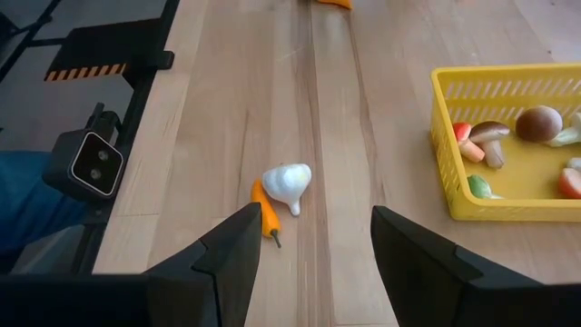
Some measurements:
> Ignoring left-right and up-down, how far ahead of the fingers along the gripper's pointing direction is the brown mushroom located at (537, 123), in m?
0.126
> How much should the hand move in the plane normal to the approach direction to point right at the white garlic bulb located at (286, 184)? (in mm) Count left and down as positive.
+15, +33
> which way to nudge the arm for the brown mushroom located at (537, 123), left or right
right
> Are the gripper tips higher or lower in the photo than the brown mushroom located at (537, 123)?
lower
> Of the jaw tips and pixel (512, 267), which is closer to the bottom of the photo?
pixel (512, 267)
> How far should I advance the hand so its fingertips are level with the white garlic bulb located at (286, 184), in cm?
10.1
